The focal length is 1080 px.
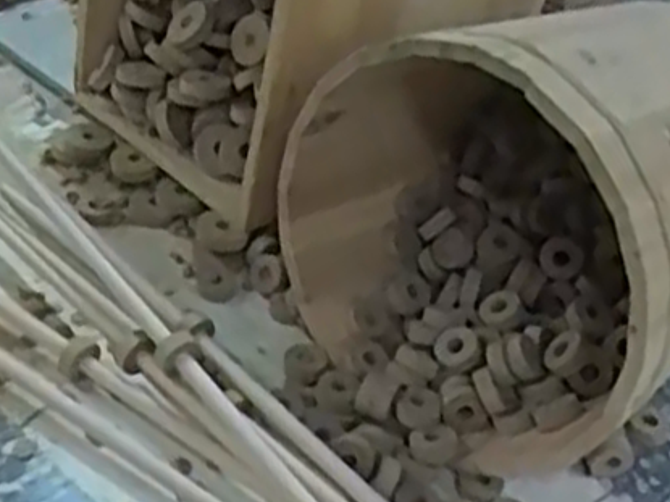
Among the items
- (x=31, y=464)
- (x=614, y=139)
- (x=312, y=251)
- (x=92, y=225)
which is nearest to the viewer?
(x=614, y=139)

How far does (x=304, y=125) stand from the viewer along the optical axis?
58.8 cm

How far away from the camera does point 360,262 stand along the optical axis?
65.5cm

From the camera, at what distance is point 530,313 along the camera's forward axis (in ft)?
2.11

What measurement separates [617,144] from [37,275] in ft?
1.22

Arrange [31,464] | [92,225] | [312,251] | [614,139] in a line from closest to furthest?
[614,139], [31,464], [312,251], [92,225]

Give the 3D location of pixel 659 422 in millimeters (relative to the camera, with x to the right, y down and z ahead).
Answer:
(190, 100, 650)

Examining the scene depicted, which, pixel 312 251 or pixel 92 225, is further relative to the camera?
pixel 92 225

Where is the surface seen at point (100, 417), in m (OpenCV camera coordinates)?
(-0.128, 0.091, 0.590)

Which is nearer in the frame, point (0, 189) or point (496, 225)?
point (496, 225)

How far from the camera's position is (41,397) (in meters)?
0.60

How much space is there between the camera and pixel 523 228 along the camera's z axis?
669 mm

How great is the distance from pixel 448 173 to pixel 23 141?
32.0 cm

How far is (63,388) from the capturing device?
1.978ft

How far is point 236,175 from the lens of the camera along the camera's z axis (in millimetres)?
706

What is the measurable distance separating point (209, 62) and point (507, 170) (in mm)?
216

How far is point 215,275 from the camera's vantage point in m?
0.69

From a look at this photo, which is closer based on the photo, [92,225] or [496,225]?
[496,225]

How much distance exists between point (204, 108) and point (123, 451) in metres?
0.25

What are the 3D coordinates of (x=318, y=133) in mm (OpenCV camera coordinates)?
(-9, -65, 597)

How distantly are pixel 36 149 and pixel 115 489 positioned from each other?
1.042ft

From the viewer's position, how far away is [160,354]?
58.1 centimetres

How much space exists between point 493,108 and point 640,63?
0.504 feet
